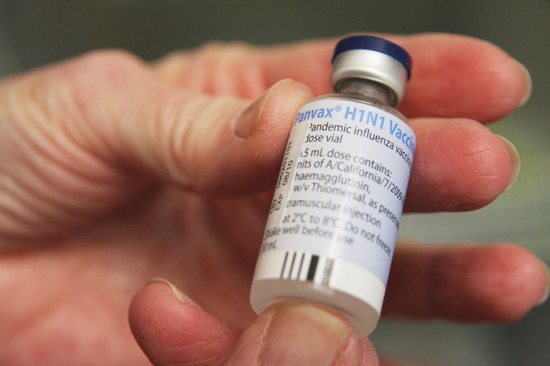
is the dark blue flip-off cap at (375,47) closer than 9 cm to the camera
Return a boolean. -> false
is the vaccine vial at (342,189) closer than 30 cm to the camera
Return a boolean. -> true
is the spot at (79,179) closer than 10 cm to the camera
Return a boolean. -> false
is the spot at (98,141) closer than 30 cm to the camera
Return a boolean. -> true
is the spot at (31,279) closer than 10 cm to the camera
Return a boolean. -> false
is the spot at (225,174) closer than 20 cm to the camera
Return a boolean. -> true
